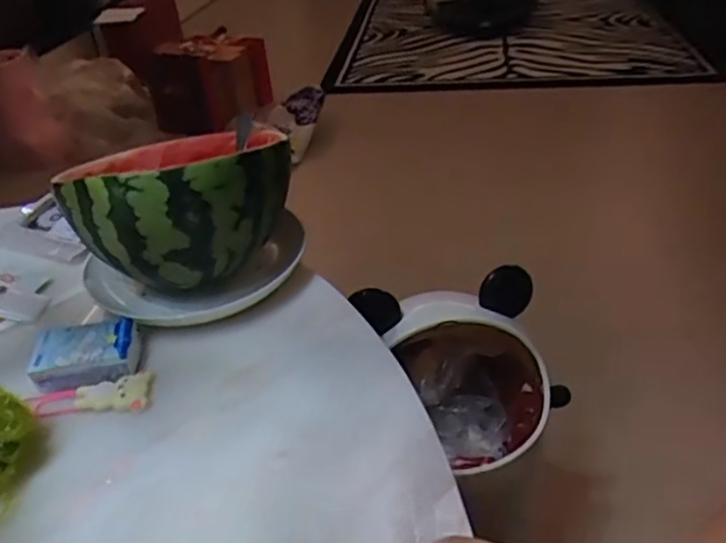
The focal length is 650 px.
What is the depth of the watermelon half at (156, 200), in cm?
56.9
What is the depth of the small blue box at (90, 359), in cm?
51.0
